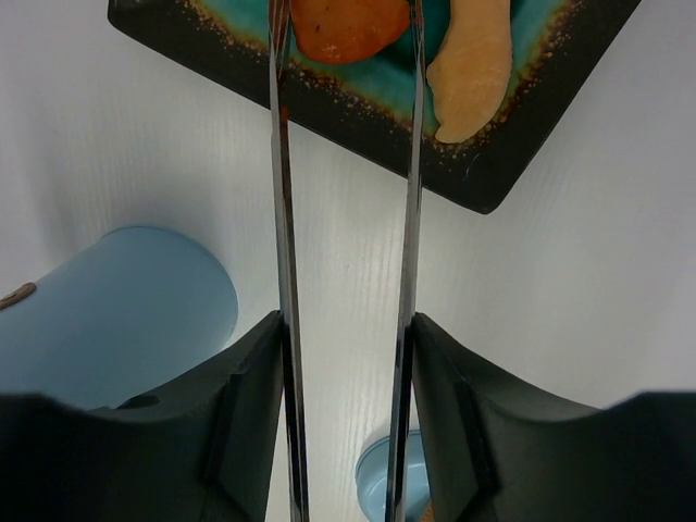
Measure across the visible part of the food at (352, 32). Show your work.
True span ≈ 4.6 cm
Opposite edges: (295, 32), (402, 32)
Span in the image = 402 − 295 = 107 px
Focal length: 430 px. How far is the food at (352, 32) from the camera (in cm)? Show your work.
Depth = focal length × true span / span in the image = 430 × 4.6 / 107 = 18.5 cm
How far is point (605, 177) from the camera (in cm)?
22.7
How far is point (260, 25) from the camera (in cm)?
19.5
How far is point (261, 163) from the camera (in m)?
0.238
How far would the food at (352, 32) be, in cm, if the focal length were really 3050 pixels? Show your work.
Depth = focal length × true span / span in the image = 3050 × 4.6 / 107 = 131.1 cm
